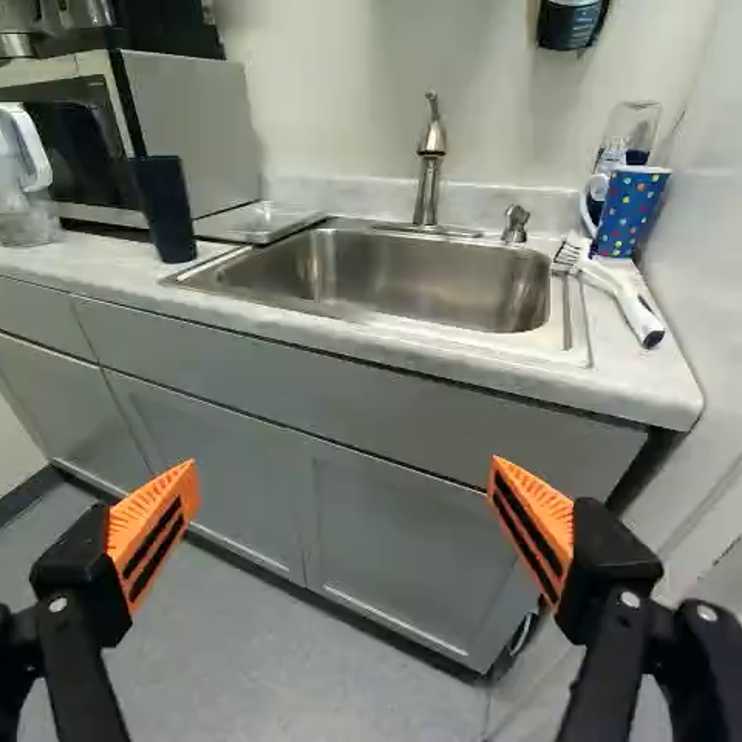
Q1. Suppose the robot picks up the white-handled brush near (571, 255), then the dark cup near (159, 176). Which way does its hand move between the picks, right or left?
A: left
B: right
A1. A

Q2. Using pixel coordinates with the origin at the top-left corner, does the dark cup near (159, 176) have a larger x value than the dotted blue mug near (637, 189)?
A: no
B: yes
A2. A

